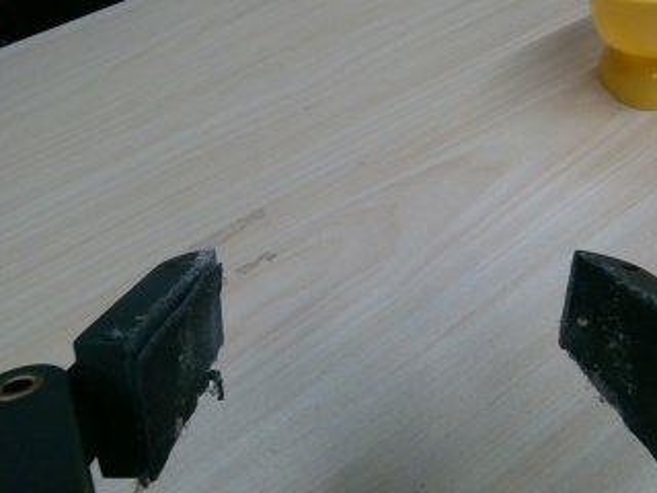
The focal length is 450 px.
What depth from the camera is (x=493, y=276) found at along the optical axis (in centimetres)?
18.0

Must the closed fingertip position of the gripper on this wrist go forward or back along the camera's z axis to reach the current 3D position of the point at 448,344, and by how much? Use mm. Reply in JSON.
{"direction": "forward", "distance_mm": 54}

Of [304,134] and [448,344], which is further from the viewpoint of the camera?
[304,134]

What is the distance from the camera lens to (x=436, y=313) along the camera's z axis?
175 mm

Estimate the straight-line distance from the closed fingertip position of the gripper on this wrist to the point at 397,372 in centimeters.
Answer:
6.6

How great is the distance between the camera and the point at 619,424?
0.141m

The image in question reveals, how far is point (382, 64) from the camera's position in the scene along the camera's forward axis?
275 mm

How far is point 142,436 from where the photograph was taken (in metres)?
0.068

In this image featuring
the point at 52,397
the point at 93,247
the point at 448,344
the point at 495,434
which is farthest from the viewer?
the point at 93,247

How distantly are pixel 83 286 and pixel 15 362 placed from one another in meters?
0.040

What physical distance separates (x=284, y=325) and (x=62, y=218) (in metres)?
0.144

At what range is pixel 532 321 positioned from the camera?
16.6cm

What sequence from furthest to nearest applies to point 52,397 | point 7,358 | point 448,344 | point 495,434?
point 7,358 > point 448,344 > point 495,434 > point 52,397

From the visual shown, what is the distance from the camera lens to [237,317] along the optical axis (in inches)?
7.47

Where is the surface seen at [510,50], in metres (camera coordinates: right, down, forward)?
(0.111, -0.119, 0.264)

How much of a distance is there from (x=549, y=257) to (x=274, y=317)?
11.7 centimetres

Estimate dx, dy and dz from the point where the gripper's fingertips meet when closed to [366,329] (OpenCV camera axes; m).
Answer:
(-0.001, 0.025, 0.064)

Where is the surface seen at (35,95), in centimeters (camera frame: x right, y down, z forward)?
(-20.3, -10.5, 32.0)

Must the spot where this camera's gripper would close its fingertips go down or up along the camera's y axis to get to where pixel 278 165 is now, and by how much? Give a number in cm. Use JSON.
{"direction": "up", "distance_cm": 5.1}

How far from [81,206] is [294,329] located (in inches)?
5.76

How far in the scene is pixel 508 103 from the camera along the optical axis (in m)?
0.237

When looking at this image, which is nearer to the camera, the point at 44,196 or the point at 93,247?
the point at 93,247

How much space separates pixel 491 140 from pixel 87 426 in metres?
0.212

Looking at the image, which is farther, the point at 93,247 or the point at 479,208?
the point at 93,247

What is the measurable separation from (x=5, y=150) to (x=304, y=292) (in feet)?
0.752

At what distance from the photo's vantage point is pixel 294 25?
321mm

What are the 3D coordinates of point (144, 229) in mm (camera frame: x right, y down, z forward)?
(-92, -9, 229)
